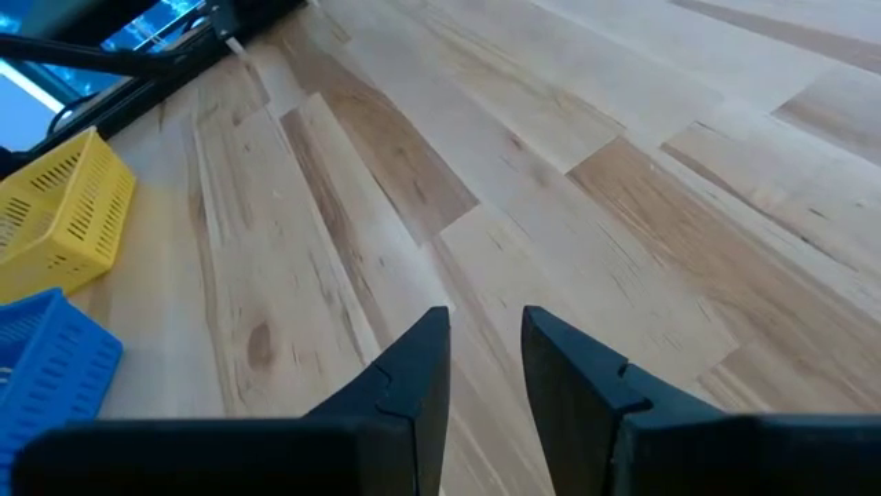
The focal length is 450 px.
the yellow basket at column 62, row 207 distance from fingertips: 0.396 m
the blue basket at column 50, row 372 along-axis offset from fingertips: 0.120 m
sideways offset of the blue basket at column 50, row 372 from fingertips: 0.241 m to the left
wrist-cam vertical offset from the gripper axis to the blue basket at column 50, row 372: 0.102 m down
